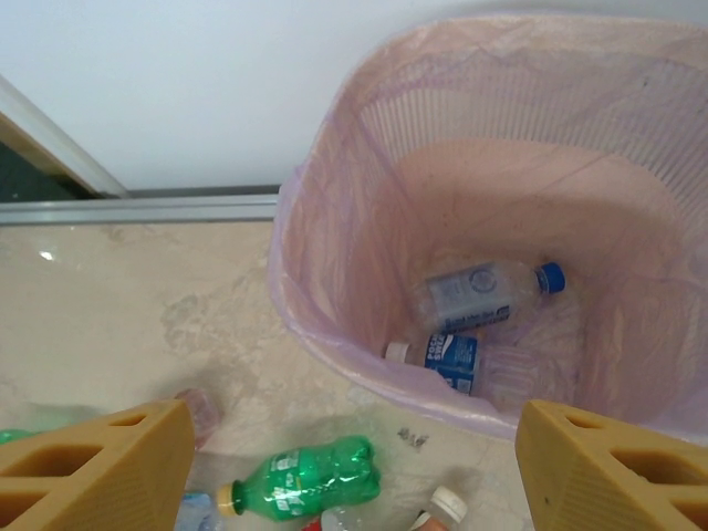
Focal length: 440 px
- To line up the gripper with the white cap @ (444,498), which way, left or right, should the gripper be moved in the camera's view?
= right
- If I crop a thin strip at a time from the left side, which of the blue cap @ (551,279) or the white cap @ (444,498) stays in the picture longer?
= the blue cap
- Judged from the camera's view, is the sentence 'the blue cap @ (551,279) is not on the gripper's right' false or true?
= false
- Gust hitting the bin @ (532,138) on its centre-facing side: would it move right or left in the photo?
= right
